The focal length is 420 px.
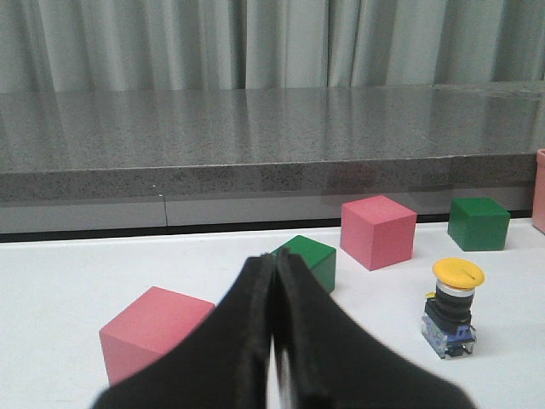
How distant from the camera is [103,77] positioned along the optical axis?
3.490 feet

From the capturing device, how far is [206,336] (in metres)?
0.07

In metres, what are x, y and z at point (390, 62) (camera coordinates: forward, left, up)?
(1.076, -0.299, 0.318)

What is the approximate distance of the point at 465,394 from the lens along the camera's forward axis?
0.167ft

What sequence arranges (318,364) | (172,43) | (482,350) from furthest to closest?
(172,43) → (482,350) → (318,364)

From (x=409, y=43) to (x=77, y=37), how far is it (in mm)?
814

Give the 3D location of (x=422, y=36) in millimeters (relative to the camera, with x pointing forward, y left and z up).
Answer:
(1044, -369, 372)

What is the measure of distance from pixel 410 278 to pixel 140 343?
0.29 m

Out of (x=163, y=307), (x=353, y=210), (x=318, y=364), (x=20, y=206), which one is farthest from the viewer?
(x=20, y=206)

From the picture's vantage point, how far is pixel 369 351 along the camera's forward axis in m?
0.07

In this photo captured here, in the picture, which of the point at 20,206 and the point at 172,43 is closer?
the point at 20,206

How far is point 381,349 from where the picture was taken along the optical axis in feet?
0.22

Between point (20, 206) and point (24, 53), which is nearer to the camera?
point (20, 206)

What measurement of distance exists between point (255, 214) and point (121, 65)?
2.193 ft

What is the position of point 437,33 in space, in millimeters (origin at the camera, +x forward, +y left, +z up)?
(1031, -400, 374)

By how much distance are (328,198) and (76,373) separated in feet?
1.13

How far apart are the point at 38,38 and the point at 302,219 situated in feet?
2.82

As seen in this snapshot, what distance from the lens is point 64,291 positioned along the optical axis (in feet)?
1.46

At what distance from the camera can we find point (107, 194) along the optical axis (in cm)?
52.7

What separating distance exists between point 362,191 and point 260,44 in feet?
2.05

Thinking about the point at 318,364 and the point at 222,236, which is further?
the point at 222,236

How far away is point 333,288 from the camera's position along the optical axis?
1.435 ft

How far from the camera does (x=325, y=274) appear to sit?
41.6 centimetres
